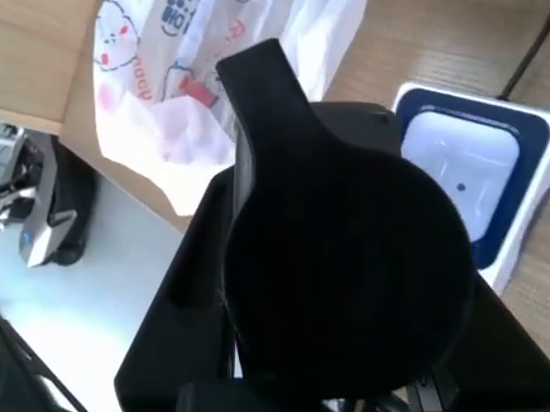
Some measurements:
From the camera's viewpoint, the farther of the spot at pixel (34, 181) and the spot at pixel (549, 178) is the spot at pixel (34, 181).
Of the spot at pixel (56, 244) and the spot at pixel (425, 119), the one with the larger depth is the spot at pixel (56, 244).
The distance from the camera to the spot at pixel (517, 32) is 28.4 cm.
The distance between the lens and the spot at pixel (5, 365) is 45.7 cm.
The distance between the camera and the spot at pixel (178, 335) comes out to 7.7 cm.
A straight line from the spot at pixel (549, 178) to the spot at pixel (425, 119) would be 7.7 cm long.
